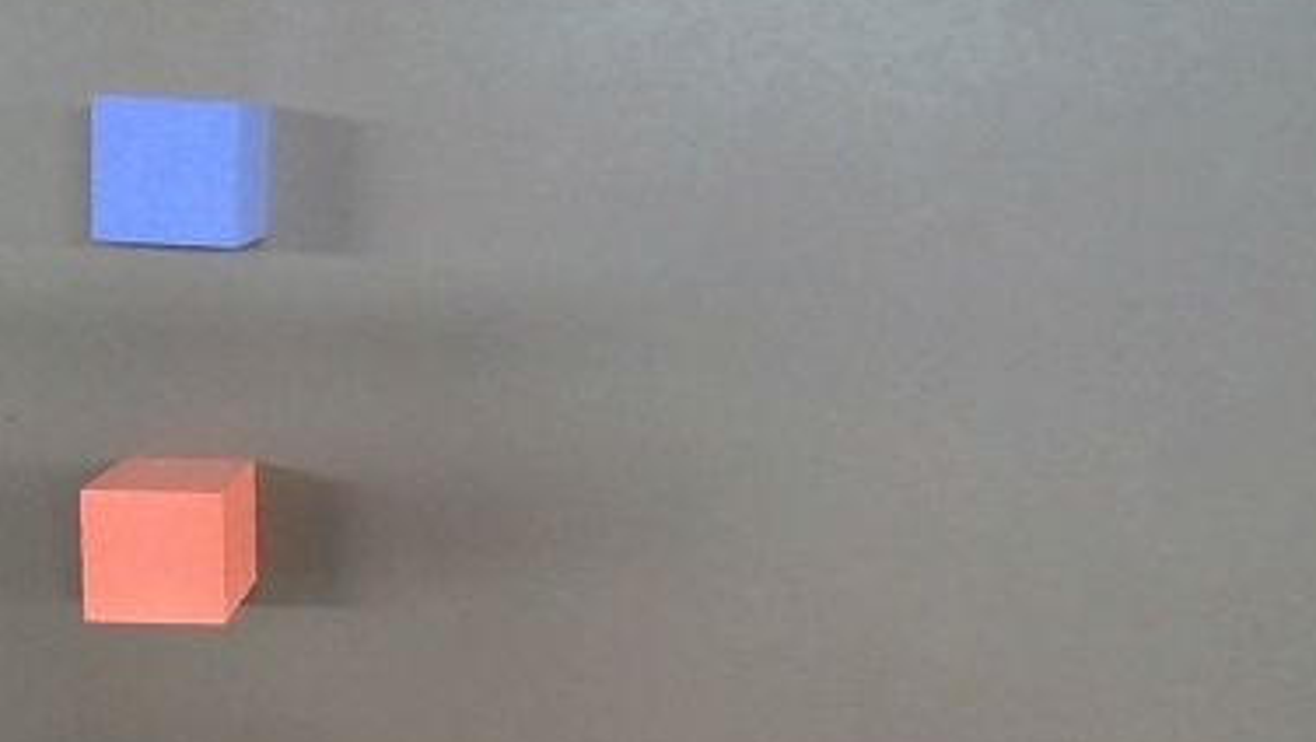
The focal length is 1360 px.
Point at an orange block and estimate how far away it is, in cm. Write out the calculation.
Location: (166, 519)
Opposite edges: (82, 542), (253, 542)
Size in the image = 253 − 82 = 171 px
True size ≈ 7.3 cm
Distance from the camera = focal length × true size / size in the image = 1360 × 7.3 / 171 = 58.1 cm
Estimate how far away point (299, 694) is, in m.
0.662
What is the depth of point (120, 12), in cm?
60.3
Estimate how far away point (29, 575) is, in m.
0.647
